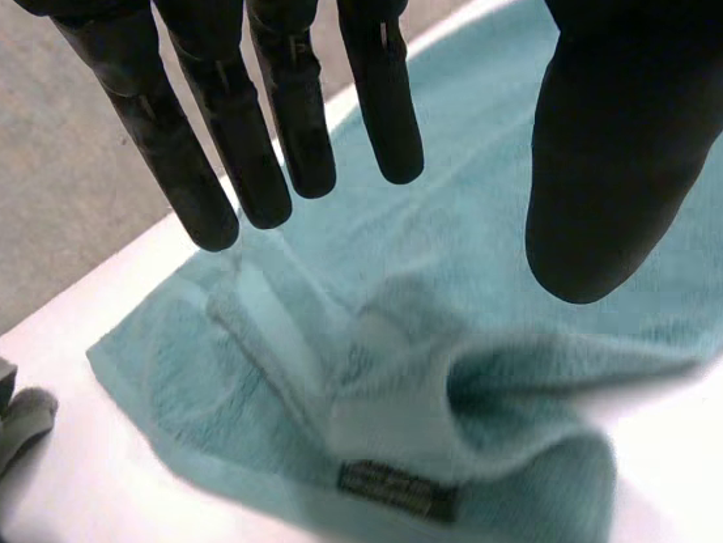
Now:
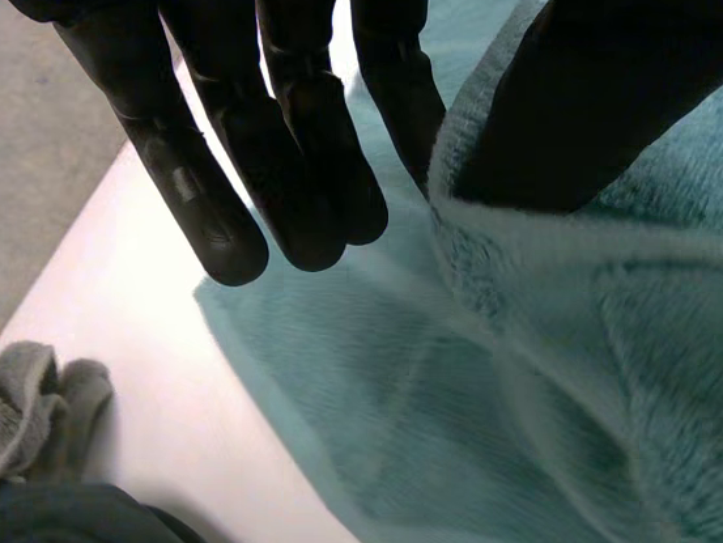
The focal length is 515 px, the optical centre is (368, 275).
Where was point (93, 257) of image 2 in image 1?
[98, 299]
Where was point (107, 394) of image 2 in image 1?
[45, 429]
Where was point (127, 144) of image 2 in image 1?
[172, 212]
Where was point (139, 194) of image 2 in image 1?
[160, 257]
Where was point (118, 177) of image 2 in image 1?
[151, 237]
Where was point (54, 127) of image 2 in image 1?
[116, 180]
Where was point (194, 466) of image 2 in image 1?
[82, 526]
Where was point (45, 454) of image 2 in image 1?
out of view
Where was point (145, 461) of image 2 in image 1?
[44, 506]
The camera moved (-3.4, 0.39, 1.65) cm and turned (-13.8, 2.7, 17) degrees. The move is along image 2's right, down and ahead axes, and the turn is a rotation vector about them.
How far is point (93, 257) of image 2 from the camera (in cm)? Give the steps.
Match in image 1: (98, 299)
Lens distortion: small
Without the rotation = (98, 299) rotated by (13.8, -2.7, -17) degrees = (68, 259)
Shift in x = 68 − 93 = -25 px
Pixels from centre = 68 − 368 = -300 px
Depth = (focal length × move right − pixels from centre × move ahead) / shift = (515 × (-3.4) − (-300) × 1.65) / (-25) = (-1751 − (-495)) / (-25) = -1256 / (-25) = 50.2 cm
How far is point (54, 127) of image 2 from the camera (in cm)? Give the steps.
Match in image 1: (116, 180)
Lens distortion: small
Without the rotation = (116, 180) rotated by (13.8, -2.7, -17) degrees = (32, 132)
Shift in x = 32 − 54 = -22 px
Pixels from centre = 32 − 368 = -336 px
Depth = (focal length × move right − pixels from centre × move ahead) / shift = (515 × (-3.4) − (-336) × 1.65) / (-22) = (-1751 − (-554.4)) / (-22) = -1196.6 / (-22) = 54.4 cm
